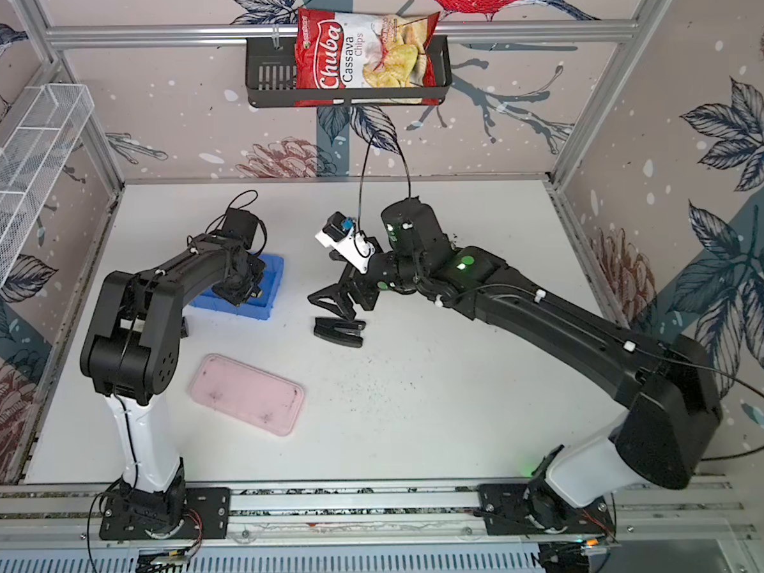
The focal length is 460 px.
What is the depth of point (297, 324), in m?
0.967
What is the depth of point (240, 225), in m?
0.818
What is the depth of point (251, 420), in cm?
82.7
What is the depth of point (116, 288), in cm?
54.3
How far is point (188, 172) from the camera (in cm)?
126.3
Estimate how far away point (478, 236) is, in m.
1.109
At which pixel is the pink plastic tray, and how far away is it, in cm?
(221, 384), 87.4 cm
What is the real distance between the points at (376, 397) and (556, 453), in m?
0.306
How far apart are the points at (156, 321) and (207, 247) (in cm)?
20.3
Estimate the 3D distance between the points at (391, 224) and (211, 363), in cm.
48.4
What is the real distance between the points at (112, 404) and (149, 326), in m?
0.118
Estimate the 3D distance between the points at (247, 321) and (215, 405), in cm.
18.5
